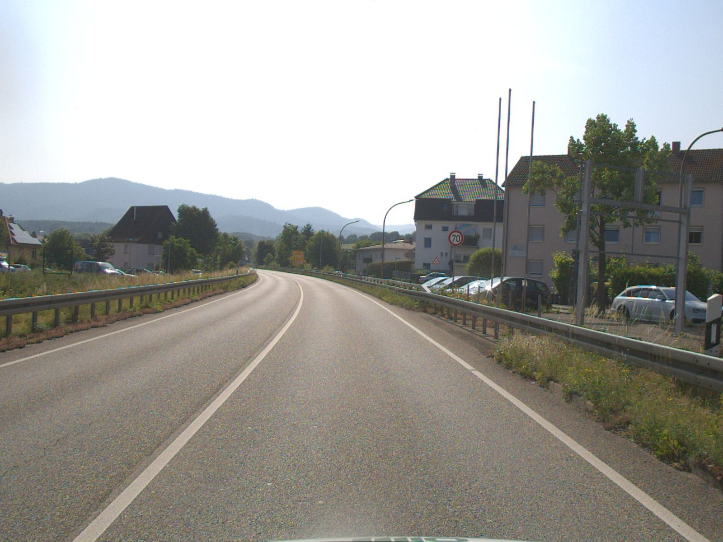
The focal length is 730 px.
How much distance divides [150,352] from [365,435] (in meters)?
7.53

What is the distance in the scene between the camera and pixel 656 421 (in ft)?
21.0

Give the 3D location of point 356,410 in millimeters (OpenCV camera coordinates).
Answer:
(-54, 1458, 7996)

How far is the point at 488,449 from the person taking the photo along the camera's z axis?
629 cm

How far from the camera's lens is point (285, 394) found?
888cm

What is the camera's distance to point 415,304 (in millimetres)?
28382

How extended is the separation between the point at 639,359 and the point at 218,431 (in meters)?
4.82

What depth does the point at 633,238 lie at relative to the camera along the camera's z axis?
2127 inches

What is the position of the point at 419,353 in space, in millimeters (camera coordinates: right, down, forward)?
(1059, 1454, 13426)

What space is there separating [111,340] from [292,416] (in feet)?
29.7

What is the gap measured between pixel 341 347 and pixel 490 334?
528cm

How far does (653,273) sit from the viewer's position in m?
43.0

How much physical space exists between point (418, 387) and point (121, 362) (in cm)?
509

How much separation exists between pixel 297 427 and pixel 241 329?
11407 mm

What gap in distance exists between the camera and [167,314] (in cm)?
2389

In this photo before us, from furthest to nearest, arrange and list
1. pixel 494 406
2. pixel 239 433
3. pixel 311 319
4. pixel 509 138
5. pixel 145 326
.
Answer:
pixel 509 138 > pixel 311 319 > pixel 145 326 > pixel 494 406 > pixel 239 433

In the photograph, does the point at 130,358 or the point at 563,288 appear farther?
the point at 563,288

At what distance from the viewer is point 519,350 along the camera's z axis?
11.4 m

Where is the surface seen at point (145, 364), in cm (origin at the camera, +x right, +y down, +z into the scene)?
(-342, 141, 1162)

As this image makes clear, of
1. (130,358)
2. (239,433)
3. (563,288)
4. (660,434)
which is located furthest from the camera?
(563,288)

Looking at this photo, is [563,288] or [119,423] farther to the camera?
[563,288]

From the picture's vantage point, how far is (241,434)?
679 centimetres

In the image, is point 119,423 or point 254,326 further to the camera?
point 254,326
